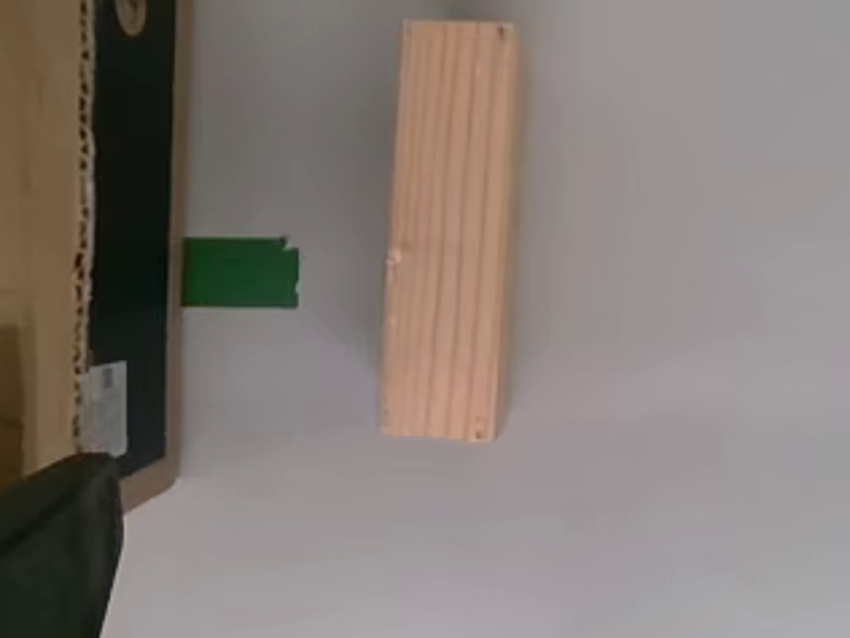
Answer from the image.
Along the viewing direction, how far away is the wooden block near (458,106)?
12.2 inches

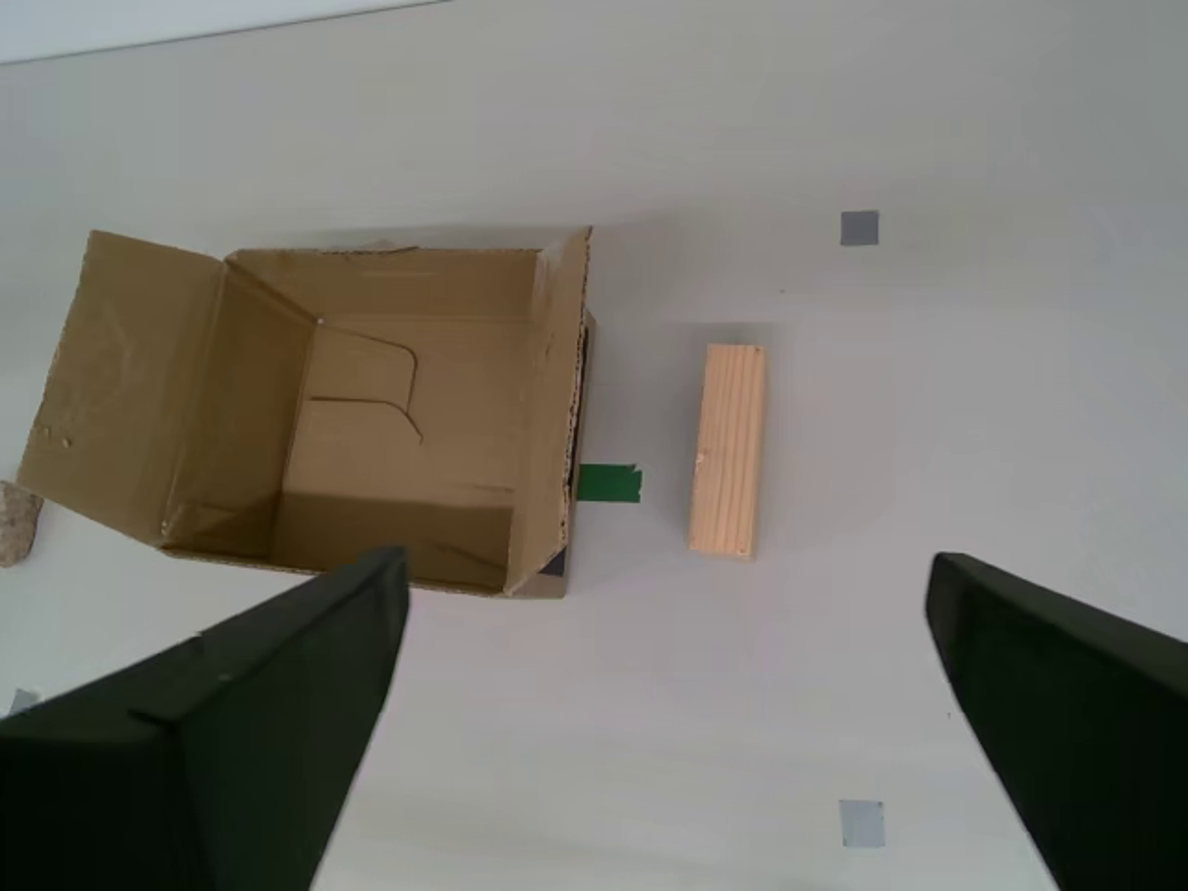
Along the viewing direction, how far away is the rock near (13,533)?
22.8 inches

